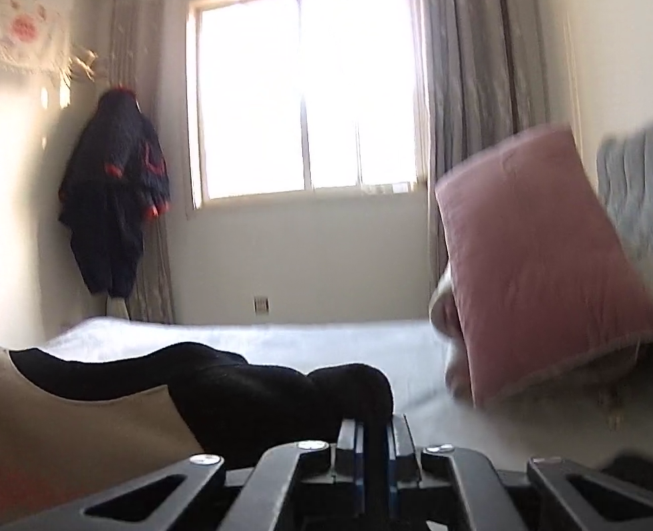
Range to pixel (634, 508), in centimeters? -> 6.1 cm
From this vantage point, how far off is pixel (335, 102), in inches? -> 109.8 in
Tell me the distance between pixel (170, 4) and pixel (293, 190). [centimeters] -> 150.1 cm
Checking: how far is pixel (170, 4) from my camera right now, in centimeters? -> 275.4 cm
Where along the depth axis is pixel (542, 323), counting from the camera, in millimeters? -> 815 mm
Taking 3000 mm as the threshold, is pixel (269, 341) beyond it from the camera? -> no
